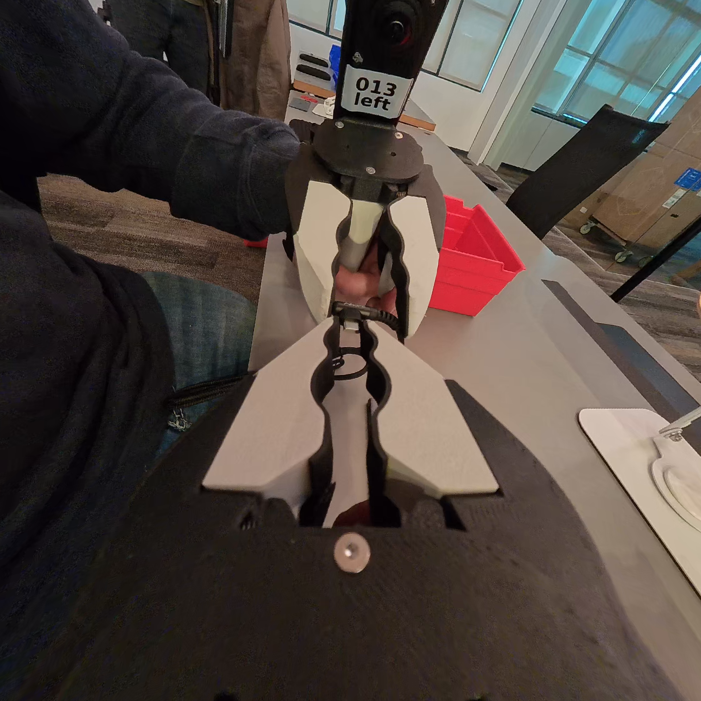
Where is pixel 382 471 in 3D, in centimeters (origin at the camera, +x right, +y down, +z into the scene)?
(0.8, 3.0, 7.2)

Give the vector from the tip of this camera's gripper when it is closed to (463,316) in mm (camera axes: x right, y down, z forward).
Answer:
(181, -40, 318)

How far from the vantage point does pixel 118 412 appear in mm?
230

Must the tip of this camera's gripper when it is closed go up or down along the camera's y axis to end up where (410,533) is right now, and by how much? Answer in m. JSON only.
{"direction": "down", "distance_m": 0.047}

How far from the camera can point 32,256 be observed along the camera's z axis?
200 mm

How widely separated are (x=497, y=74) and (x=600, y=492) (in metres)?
5.710

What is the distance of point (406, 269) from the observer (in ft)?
0.537

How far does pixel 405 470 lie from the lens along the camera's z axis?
67 mm

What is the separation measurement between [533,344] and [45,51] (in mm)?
613

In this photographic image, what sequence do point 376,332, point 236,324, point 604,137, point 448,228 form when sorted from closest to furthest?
point 376,332
point 236,324
point 448,228
point 604,137

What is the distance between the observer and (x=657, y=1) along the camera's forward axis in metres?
3.513

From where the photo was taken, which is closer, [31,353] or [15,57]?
[31,353]

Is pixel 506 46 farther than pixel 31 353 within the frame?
Yes

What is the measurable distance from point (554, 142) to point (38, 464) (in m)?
6.346

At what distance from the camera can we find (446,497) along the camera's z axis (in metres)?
0.063

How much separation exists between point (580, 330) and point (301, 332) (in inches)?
20.06

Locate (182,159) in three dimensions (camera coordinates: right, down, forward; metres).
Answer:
(-0.154, -0.175, 0.269)

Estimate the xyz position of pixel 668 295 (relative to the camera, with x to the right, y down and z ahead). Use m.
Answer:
(3.082, -0.536, 2.849)

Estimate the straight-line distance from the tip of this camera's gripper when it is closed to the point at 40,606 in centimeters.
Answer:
24.9

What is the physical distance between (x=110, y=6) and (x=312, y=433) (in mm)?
2058

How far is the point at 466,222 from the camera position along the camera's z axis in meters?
0.546

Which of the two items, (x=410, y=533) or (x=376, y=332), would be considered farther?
(x=376, y=332)

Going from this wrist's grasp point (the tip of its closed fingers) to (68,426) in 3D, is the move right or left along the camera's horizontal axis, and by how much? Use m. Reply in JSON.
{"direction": "left", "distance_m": 0.192}

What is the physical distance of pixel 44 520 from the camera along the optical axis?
0.184m

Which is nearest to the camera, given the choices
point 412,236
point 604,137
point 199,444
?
point 199,444

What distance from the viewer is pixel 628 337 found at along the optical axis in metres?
0.568

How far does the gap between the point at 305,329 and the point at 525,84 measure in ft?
18.352
